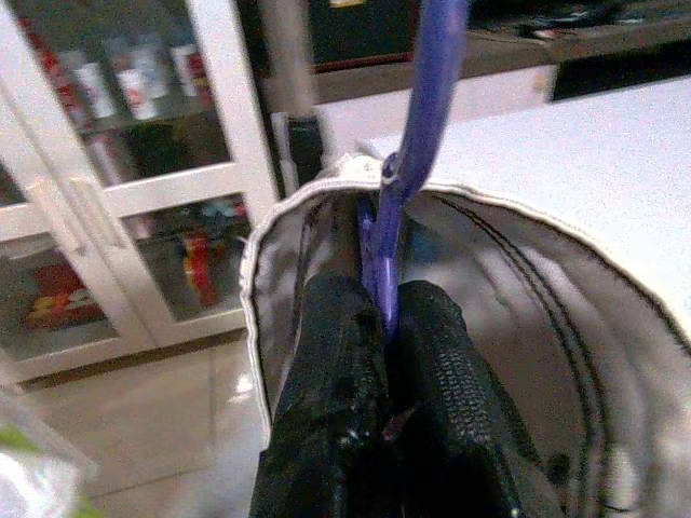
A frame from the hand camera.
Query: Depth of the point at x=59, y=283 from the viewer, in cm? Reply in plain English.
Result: From the viewpoint of this photo, the point at x=59, y=283 is 94.6 cm away.
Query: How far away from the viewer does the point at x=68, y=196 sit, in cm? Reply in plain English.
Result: The camera is separated from the point at x=68, y=196 by 77.0 cm.
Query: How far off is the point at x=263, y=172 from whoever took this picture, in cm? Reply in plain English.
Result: The camera is separated from the point at x=263, y=172 by 82.6 cm.
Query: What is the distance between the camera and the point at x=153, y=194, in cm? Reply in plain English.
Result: In camera coordinates, the point at x=153, y=194 has a depth of 80.8 cm.
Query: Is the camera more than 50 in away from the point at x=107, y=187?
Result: nope
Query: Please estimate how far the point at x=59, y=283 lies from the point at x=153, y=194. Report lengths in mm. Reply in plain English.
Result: The point at x=153, y=194 lies at a distance from the point at x=59, y=283 of about 347 mm.
